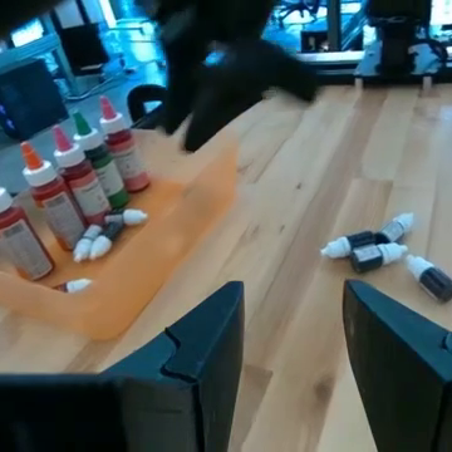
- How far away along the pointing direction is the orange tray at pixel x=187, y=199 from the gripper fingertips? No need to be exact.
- 0.27 metres
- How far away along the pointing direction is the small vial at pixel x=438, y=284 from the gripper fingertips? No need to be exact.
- 0.18 metres
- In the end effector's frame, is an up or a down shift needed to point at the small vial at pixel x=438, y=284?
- down
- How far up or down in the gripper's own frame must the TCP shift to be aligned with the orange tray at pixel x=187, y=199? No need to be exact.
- down: 0.05 metres
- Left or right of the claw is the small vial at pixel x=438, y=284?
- right
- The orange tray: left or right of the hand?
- left
